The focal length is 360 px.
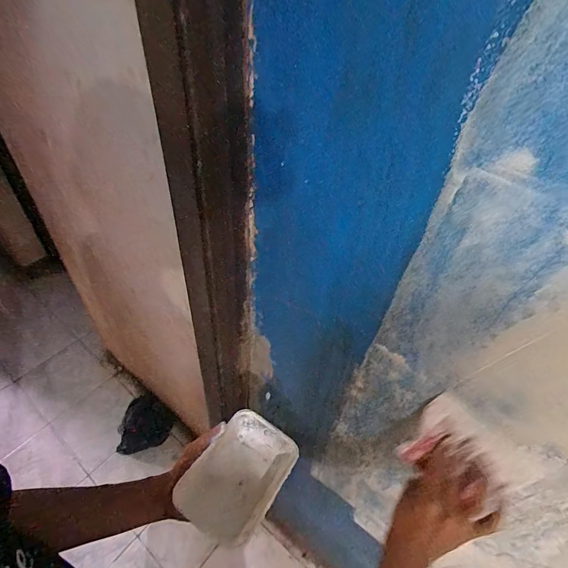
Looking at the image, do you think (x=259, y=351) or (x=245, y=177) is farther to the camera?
(x=259, y=351)

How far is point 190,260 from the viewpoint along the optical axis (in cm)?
55.3

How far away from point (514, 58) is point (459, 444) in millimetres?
390

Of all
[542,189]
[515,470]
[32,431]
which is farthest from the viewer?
[32,431]

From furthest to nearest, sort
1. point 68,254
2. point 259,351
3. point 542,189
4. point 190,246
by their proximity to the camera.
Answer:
point 68,254 > point 259,351 > point 190,246 > point 542,189

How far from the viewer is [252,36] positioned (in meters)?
0.346

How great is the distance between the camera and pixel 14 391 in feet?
5.399

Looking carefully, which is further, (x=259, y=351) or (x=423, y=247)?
(x=259, y=351)

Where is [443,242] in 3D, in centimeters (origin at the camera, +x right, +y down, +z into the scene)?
(14.5, -3.7, 32.7)

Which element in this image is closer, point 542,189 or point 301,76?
point 542,189

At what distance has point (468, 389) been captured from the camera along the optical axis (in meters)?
0.397

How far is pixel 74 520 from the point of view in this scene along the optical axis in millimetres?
456

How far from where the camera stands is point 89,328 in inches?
71.18

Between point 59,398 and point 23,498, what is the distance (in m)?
1.387

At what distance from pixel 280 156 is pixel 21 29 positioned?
43.2 centimetres

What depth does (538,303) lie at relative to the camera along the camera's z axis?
301 mm

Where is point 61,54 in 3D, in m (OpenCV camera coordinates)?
(-0.318, -0.328, 0.513)

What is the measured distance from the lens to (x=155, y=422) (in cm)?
152.5

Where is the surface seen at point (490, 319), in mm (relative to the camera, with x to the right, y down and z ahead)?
(193, 34, 337)

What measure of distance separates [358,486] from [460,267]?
21.85 inches

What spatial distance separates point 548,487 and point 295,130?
1.591ft

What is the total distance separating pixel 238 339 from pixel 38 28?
1.777 feet

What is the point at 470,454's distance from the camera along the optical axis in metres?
0.418
